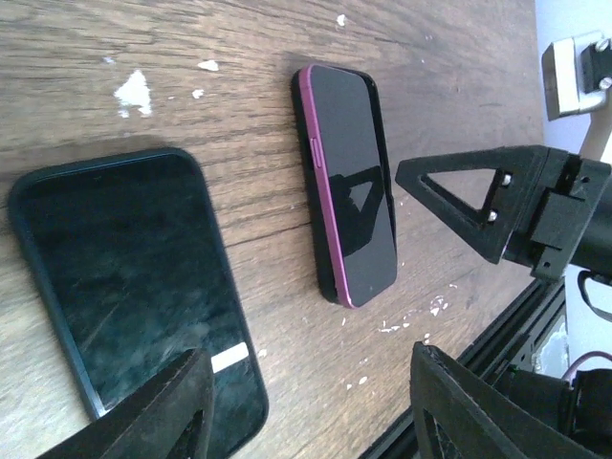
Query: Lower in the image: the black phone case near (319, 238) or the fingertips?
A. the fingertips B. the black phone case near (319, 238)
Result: A. the fingertips
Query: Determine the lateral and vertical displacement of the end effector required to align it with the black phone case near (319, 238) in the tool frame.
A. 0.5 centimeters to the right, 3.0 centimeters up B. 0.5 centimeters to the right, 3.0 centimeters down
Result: B. 0.5 centimeters to the right, 3.0 centimeters down
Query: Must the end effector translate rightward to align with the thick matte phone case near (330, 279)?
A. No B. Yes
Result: B. Yes
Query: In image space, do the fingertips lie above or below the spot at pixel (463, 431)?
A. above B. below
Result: A. above
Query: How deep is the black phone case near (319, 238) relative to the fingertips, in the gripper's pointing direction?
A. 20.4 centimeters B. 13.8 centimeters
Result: B. 13.8 centimeters
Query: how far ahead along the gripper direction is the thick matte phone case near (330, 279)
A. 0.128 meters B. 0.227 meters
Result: A. 0.128 meters
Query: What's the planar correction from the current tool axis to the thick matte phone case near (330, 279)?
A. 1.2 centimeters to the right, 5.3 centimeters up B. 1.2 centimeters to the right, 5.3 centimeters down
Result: B. 1.2 centimeters to the right, 5.3 centimeters down
